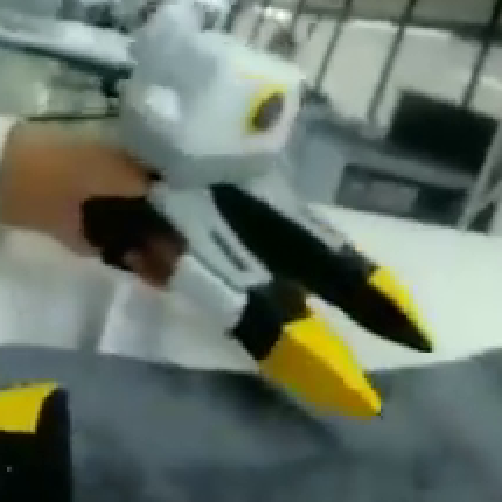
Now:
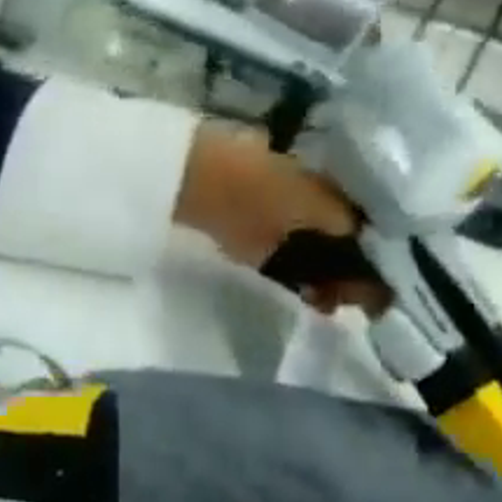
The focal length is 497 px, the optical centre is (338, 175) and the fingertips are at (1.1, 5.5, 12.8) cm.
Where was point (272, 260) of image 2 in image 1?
[95, 242]
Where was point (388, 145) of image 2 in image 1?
[161, 99]
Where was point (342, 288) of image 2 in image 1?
[157, 253]
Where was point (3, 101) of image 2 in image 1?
out of view
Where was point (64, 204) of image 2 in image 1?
out of view
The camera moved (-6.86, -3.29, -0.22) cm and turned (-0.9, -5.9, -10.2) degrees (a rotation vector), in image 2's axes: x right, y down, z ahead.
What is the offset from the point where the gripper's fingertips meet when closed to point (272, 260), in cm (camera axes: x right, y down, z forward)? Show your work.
In image 1: (95, 242)
Lens distortion: too large to triangulate
Depth: about 24.6 cm
Right of the camera = (x - centre x) * depth / focal length = (272 - 338) * 24.6 / 497 = -3.3 cm
Down from the camera = (y - centre y) * depth / focal length = (260 - 175) * 24.6 / 497 = 4.2 cm
Offset = (right, down, depth) - fingertips = (-3.3, 4.2, 24.6) - (1.1, 5.5, 12.8) = (-4.4, -1.3, 11.8) cm
Is that point where the fingertips would close? no
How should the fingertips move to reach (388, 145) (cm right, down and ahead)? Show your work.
In image 1: (161, 99)
Lens distortion: large, but it mostly cancels out here
Corrected for the turn = (161, 99) rotated by (0.9, 5.9, 10.2) degrees = (232, 68)
Parallax in x = 232 - 388 = -156 px
Pixels from centre = 232 - 338 = -106 px
Depth = (focal length * move right - pixels from centre * move ahead) / parallax = (497 * (-6.86) - (-106) * (-0.22)) / (-156) = (-3409.42 - 23.32) / (-156) = -3432.74 / (-156) = 22.0 cm
Right of the camera = (x - centre x) * depth / focal length = (388 - 338) * 22.0 / 497 = 2.2 cm
Down from the camera = (y - centre y) * depth / focal length = (145 - 175) * 22.0 / 497 = -1.3 cm
Offset = (right, down, depth) - fingertips = (2.2, -1.3, 22.0) - (1.1, 5.5, 12.8) = (1.1, -6.8, 9.2) cm
Is that point where the fingertips would close? no
